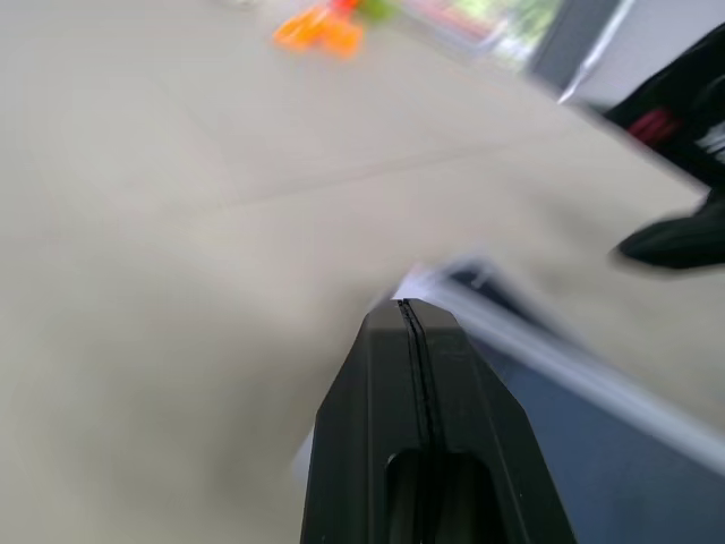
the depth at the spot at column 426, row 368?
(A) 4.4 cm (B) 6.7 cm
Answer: B
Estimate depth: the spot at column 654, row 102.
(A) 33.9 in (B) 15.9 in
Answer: A
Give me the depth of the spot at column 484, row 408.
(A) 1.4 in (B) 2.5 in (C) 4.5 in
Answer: B
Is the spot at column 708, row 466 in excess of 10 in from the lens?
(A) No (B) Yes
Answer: A
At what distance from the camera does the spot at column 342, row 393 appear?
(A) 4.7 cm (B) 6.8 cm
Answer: B
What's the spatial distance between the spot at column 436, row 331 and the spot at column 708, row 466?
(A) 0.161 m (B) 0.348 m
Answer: A
